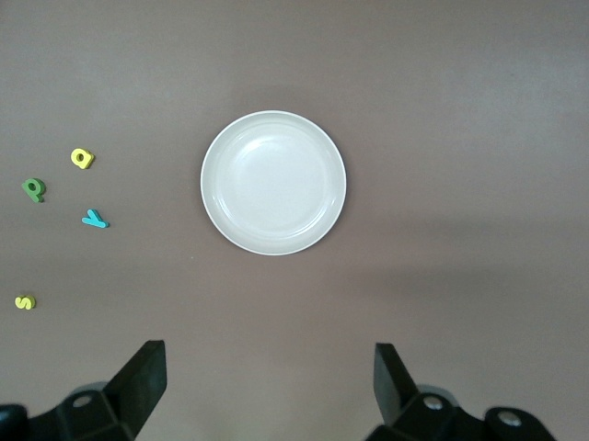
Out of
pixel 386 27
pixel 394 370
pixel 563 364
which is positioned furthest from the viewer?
pixel 563 364

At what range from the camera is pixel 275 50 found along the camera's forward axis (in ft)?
1.545

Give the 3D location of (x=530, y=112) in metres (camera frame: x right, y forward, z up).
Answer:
(0.320, 0.483, 0.150)

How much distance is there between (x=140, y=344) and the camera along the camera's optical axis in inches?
22.41

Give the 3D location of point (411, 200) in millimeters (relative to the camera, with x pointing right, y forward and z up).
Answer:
(165, 512, 31)

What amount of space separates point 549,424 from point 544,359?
0.121m

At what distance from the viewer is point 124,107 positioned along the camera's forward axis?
489 mm

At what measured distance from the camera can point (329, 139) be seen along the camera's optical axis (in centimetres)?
47.0

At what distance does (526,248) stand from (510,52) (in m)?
0.277

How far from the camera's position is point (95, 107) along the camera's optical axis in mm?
490

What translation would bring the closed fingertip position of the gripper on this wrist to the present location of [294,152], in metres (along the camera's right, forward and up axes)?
(0.008, 0.330, 0.155)

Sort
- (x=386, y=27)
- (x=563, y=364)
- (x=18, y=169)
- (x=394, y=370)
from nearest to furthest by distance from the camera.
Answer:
1. (x=394, y=370)
2. (x=386, y=27)
3. (x=18, y=169)
4. (x=563, y=364)

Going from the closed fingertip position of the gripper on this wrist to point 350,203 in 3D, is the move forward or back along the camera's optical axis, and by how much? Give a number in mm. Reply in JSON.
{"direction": "forward", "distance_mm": 350}

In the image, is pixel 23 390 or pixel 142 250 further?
pixel 23 390

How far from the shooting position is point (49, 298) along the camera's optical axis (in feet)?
1.818

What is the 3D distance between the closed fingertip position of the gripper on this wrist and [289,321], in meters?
0.403

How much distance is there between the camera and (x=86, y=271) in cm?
54.3

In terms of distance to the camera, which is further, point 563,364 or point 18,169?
point 563,364

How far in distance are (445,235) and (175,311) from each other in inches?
16.84

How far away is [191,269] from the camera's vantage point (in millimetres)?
539

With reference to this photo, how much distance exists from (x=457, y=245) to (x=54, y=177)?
0.598 metres

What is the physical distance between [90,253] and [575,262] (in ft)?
2.395

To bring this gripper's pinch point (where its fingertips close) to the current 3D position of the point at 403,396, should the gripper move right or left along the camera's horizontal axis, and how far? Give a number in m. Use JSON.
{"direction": "right", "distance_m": 0.045}

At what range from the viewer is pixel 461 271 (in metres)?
0.533

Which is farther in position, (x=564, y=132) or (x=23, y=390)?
(x=23, y=390)

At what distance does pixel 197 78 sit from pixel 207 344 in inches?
15.72

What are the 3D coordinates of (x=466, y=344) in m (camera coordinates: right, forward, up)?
(0.267, 0.559, -0.193)
